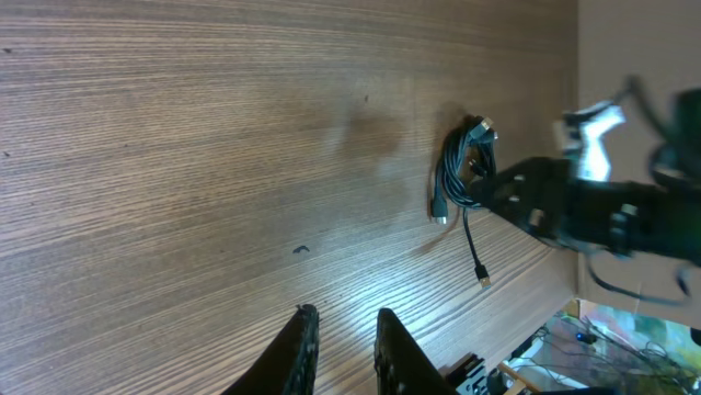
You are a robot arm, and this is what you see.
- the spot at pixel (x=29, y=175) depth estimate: 24.3 centimeters
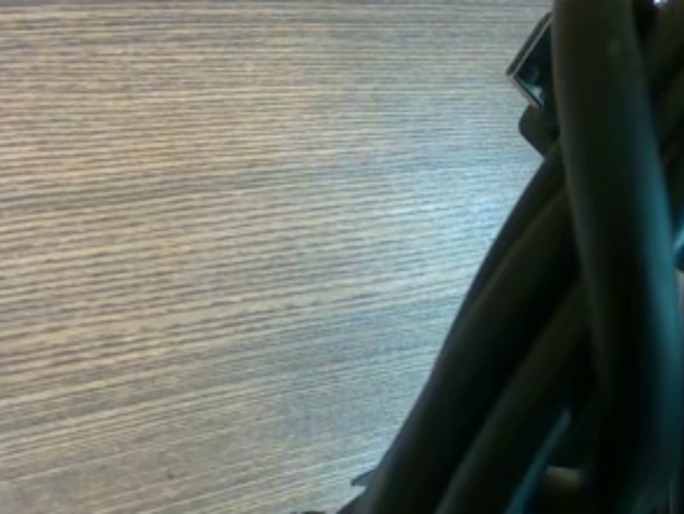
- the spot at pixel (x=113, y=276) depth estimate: 25.1 centimeters
